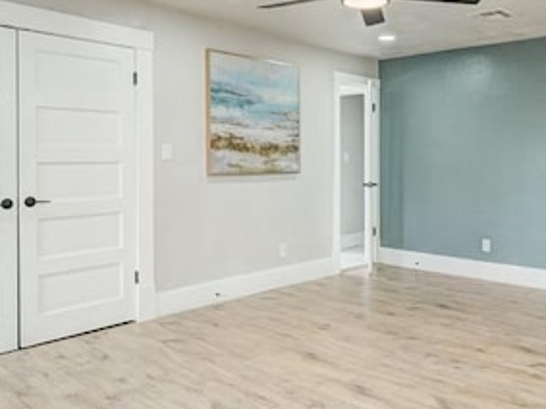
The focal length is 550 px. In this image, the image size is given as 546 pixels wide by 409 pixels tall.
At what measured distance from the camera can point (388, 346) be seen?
381 centimetres

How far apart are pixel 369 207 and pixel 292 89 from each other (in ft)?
6.15

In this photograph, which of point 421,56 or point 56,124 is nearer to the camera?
point 56,124

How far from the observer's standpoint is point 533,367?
3.27 meters

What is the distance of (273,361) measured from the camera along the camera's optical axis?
3650 millimetres

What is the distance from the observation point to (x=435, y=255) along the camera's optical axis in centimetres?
622

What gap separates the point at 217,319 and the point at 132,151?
4.93 ft

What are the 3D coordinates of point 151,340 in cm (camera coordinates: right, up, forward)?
(-82, -95, 422)

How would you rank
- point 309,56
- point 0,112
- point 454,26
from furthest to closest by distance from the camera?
1. point 309,56
2. point 454,26
3. point 0,112

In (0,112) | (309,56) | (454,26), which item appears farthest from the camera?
(309,56)

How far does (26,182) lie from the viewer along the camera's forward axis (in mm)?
4075

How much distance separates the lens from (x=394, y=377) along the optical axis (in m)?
3.27

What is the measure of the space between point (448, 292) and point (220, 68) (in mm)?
3017

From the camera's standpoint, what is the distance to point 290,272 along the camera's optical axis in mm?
5796

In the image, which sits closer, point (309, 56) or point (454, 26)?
point (454, 26)

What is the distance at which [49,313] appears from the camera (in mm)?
4262

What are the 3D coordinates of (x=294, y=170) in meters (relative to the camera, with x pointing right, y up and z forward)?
(0.25, 0.36, 5.76)

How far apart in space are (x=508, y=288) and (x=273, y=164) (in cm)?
266

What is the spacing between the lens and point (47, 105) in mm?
4118

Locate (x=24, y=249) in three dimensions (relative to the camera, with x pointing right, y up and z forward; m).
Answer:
(-1.64, -0.29, 4.11)

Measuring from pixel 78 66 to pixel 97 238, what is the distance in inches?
50.3

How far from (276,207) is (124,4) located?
2.33m
